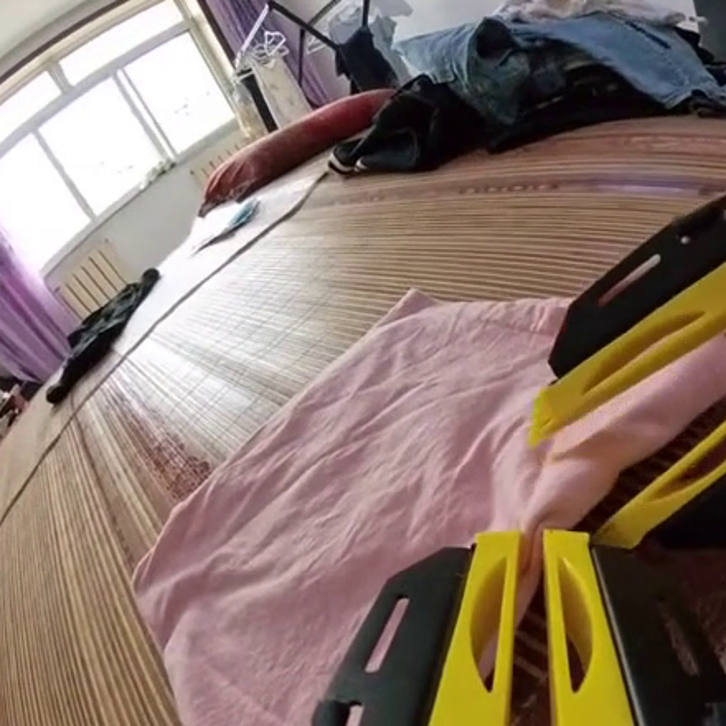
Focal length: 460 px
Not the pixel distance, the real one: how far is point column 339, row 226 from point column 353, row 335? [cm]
~48.7 centimeters
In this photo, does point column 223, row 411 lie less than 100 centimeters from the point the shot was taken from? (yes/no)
yes
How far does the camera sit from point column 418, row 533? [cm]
~32.1 centimeters
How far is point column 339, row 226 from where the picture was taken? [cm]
~106.3 centimeters
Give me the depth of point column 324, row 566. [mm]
~343 millimeters
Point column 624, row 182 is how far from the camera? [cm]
~63.6 centimeters
